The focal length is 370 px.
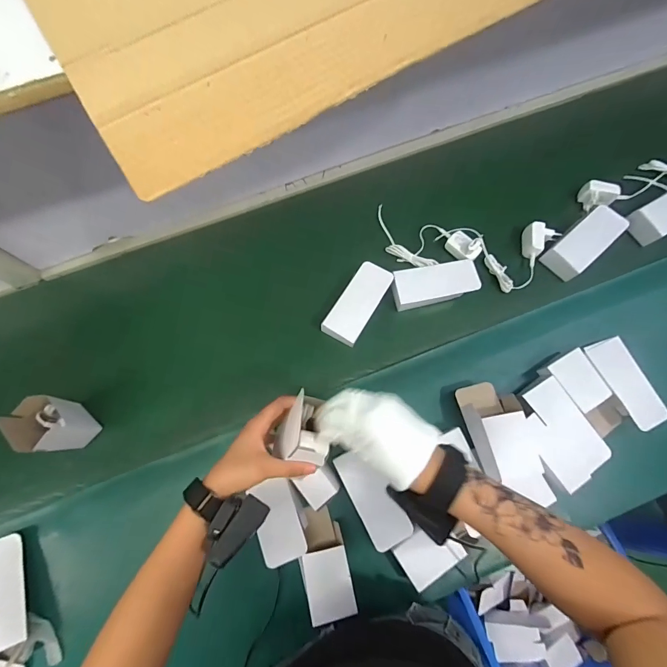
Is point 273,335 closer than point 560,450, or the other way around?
point 560,450

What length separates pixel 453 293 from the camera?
25.38 inches

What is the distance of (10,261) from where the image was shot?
25.30 inches

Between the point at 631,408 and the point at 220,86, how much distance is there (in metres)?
0.717

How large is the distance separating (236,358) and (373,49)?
63.3cm

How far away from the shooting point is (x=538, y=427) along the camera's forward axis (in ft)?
1.835

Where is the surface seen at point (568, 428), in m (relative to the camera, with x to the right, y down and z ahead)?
(0.355, 0.143, 0.566)

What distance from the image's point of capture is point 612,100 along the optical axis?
0.825 m

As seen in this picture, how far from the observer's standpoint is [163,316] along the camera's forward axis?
730mm

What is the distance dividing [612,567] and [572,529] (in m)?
0.035

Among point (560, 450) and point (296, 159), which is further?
point (296, 159)

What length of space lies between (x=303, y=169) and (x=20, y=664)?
924 millimetres

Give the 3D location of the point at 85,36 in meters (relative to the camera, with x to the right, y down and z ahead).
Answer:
(-0.181, -0.216, 0.260)

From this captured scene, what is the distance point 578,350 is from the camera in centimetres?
61.6

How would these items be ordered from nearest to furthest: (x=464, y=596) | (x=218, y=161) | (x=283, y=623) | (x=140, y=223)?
(x=218, y=161) < (x=283, y=623) < (x=140, y=223) < (x=464, y=596)

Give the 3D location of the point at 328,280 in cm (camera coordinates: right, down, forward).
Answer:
(-1.3, -11.9, 82.3)

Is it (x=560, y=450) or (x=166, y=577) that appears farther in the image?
(x=560, y=450)

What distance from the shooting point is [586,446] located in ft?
1.868

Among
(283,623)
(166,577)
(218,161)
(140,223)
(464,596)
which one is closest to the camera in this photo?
(218,161)

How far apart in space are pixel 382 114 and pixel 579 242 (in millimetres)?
442

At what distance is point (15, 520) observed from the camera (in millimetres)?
573

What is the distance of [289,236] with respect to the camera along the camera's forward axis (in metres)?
0.796

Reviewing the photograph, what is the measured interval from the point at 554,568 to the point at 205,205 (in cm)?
76.6
